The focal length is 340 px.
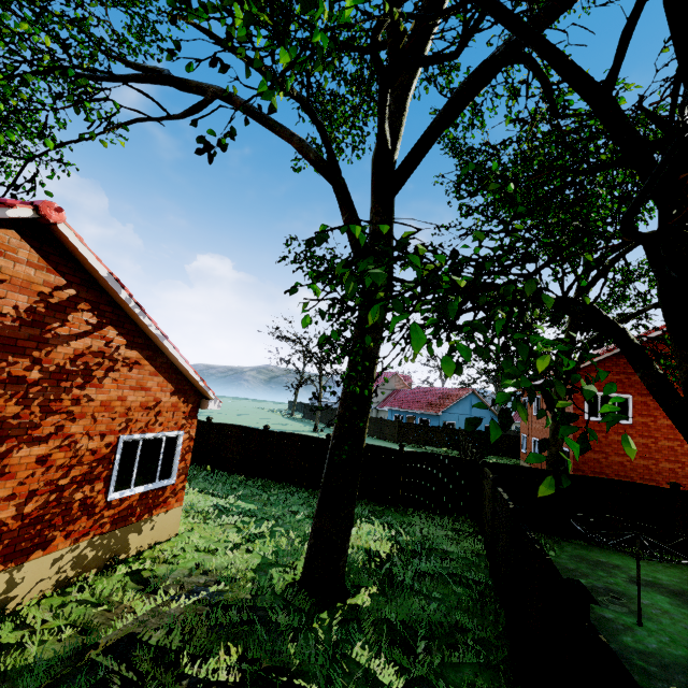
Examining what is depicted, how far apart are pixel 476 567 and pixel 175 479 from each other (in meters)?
8.73

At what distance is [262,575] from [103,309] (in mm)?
6964

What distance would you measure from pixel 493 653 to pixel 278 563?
501cm

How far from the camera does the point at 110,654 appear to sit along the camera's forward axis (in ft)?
17.4

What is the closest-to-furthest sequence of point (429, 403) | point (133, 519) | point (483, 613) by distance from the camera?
point (483, 613) < point (133, 519) < point (429, 403)

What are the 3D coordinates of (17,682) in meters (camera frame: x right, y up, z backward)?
(-4.45, -4.61, -4.69)

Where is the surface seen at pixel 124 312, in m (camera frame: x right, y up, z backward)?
(-4.94, 0.71, -7.73)

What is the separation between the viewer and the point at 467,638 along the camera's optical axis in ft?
21.7

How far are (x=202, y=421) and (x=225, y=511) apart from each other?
23.3ft

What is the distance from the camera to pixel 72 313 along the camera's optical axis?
6676 millimetres

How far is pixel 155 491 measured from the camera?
885cm

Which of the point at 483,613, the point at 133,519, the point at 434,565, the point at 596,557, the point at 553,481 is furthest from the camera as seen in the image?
the point at 596,557

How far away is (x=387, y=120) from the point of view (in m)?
8.19

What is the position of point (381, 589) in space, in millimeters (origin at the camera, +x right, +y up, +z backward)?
(868, -5746, -8047)

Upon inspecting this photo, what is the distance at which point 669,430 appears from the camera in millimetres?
16344

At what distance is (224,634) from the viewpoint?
581 cm

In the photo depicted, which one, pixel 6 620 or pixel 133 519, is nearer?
pixel 6 620

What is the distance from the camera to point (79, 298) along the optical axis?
6.78 m

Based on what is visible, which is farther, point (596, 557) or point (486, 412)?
point (486, 412)

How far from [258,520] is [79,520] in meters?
5.49

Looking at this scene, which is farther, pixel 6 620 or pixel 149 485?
pixel 149 485

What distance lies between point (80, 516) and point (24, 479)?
151 centimetres

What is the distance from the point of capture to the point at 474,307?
3148 millimetres
